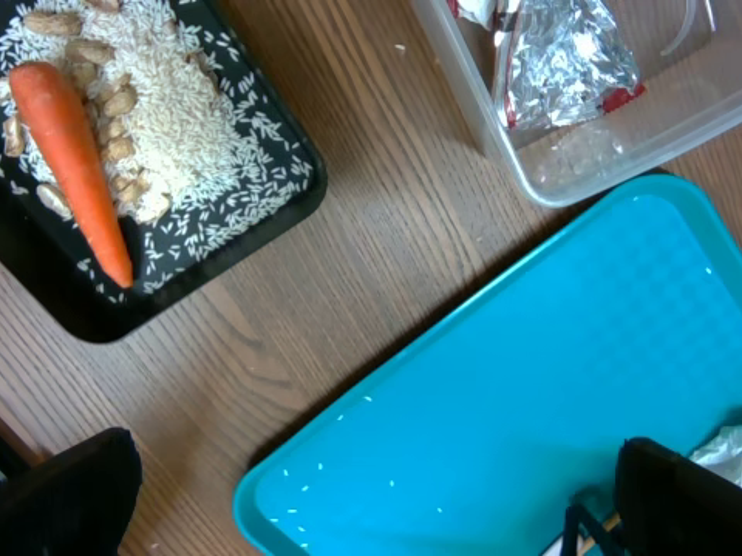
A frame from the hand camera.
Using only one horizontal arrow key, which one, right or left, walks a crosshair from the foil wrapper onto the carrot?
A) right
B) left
B
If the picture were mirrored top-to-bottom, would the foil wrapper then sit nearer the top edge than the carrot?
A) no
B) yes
A
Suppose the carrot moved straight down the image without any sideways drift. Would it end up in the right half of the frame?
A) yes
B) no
B
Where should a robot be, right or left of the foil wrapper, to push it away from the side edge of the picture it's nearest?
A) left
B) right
B
